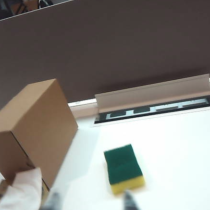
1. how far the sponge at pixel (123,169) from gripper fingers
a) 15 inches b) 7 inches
a) 15 inches
